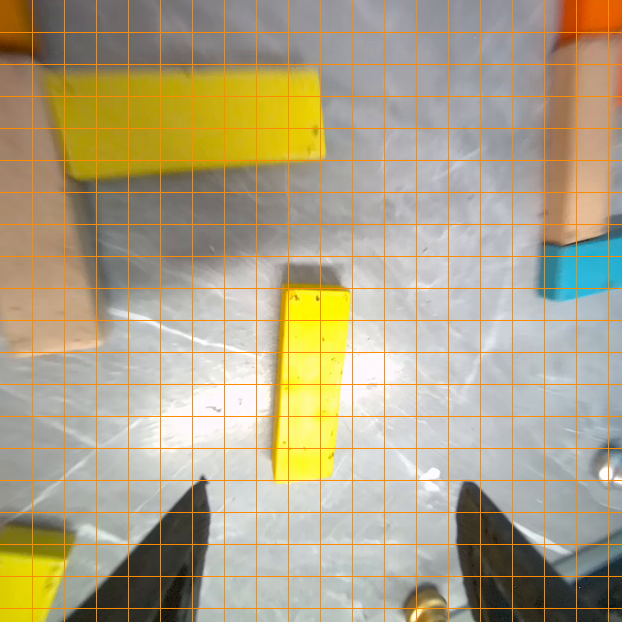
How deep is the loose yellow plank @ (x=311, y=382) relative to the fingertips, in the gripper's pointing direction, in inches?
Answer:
Approx. 2.6in
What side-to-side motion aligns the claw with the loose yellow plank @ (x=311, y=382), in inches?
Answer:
Left: 0.5in
